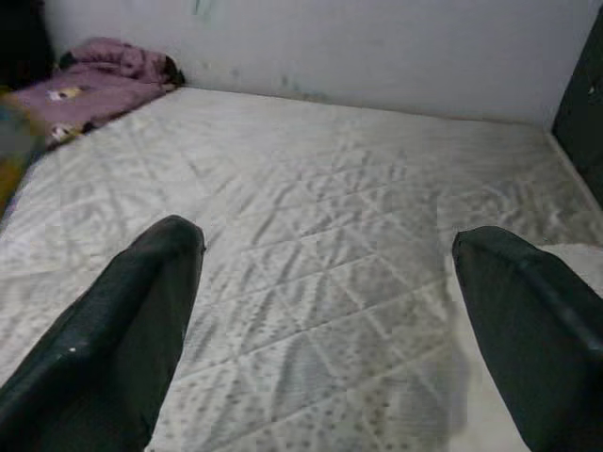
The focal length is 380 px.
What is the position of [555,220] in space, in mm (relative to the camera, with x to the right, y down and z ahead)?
(506, 1, 760)

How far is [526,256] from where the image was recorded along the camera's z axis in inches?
3.01

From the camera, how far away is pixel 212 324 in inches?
21.46

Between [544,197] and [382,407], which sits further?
[544,197]

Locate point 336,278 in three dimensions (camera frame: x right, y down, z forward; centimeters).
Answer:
(5.9, 9.4, 62.4)

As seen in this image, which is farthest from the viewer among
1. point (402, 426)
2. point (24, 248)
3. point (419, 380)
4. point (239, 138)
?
point (239, 138)

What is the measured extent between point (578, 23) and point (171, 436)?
1.253 meters

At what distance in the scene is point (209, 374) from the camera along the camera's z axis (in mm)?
482

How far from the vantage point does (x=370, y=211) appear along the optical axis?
30.72 inches

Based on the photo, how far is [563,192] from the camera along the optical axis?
84.2cm

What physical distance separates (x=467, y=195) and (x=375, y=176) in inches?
8.05

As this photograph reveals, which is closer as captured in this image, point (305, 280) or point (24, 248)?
point (305, 280)

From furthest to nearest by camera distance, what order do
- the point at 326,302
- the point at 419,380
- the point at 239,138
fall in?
the point at 239,138 → the point at 326,302 → the point at 419,380

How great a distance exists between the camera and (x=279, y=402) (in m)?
0.455

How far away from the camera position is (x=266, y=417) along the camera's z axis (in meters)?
0.440

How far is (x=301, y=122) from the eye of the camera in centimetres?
115.3

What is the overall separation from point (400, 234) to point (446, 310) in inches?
7.27

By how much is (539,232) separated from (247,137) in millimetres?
729

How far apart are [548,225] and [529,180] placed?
174 mm

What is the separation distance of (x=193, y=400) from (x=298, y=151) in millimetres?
679

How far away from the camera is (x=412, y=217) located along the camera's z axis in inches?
30.10

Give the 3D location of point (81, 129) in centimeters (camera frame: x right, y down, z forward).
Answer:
(-61.3, -25.5, 108.1)

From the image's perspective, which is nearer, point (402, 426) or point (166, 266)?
point (166, 266)
